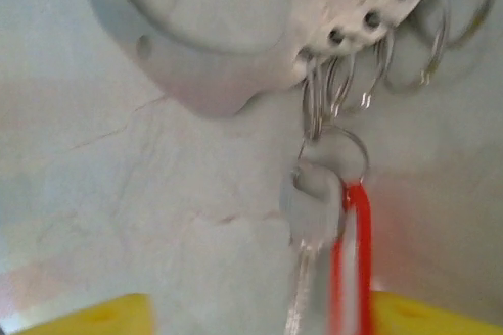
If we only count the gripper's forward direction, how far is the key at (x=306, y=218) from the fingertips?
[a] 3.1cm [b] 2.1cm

[a]

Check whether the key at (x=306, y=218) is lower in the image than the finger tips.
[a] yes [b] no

[b]

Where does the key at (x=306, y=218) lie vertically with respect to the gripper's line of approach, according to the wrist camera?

up 0.5cm

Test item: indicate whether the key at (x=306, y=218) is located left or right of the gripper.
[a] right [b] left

[a]

